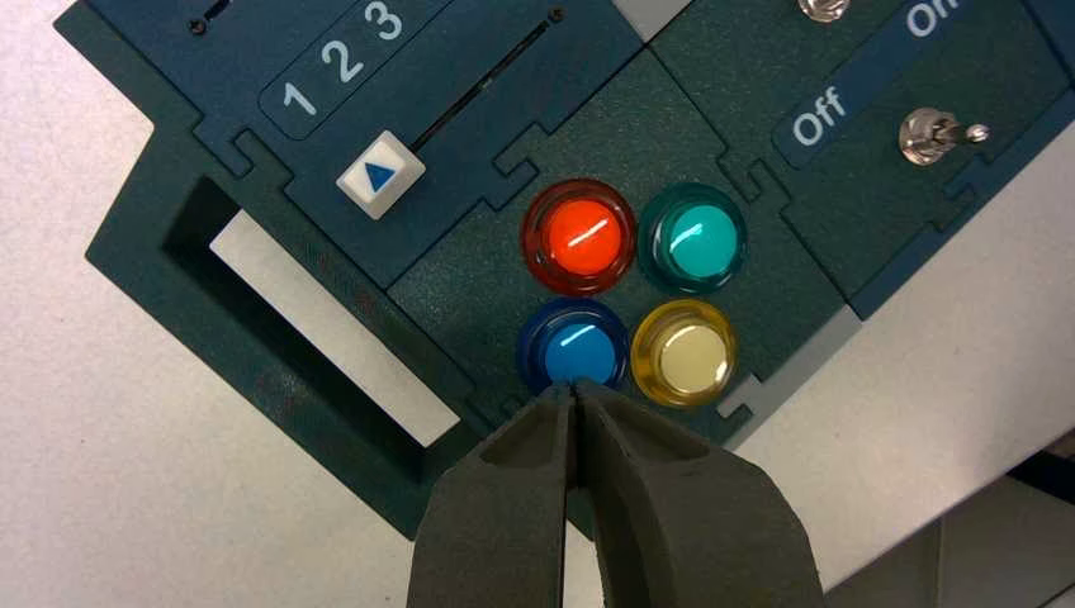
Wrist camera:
### check: width of the yellow button located at column 685, row 354 < 7 cm?
Yes

### In three-dimensional space, how far apart are the red button located at column 578, row 234 and the yellow button located at column 685, row 354? I need it in centimeters. No need to be exact.
Roughly 5 cm in a straight line.

### Now find how far the white slider knob located at column 379, row 176 is from the teal button located at column 692, row 237. I need it in centimeters. No need to be exact.
Straight line: 8 cm.

